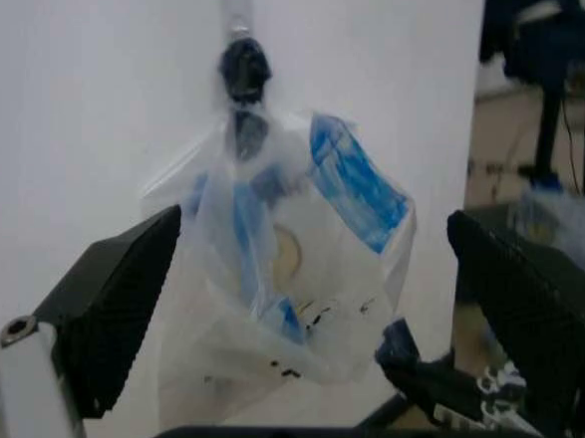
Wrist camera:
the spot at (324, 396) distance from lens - 23.6 inches
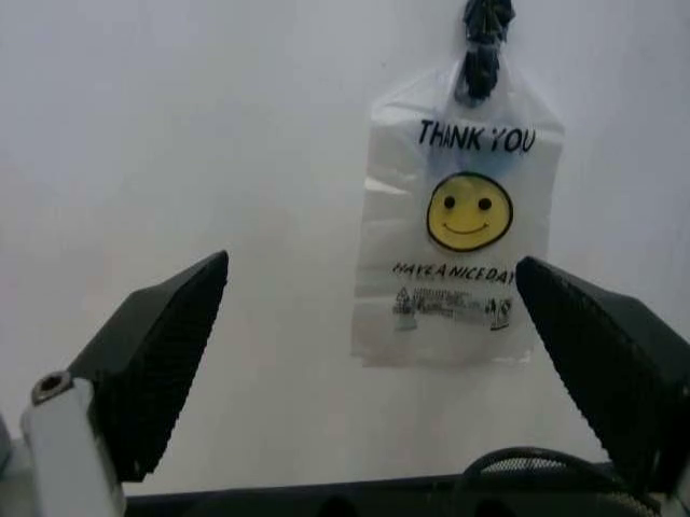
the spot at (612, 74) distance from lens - 19.4 inches
